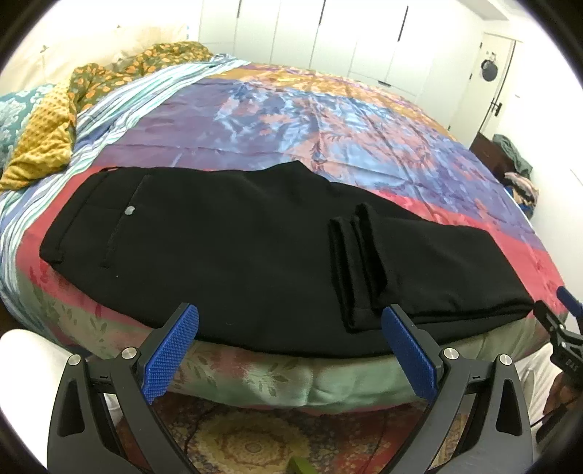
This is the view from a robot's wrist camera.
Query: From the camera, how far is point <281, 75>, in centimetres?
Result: 89.1 centimetres
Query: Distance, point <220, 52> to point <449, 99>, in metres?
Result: 2.607 metres
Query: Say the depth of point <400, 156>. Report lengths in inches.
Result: 17.9 inches
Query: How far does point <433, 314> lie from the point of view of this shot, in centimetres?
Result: 17.5 centimetres
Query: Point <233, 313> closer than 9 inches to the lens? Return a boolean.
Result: true
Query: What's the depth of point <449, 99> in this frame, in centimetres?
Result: 180.1 centimetres
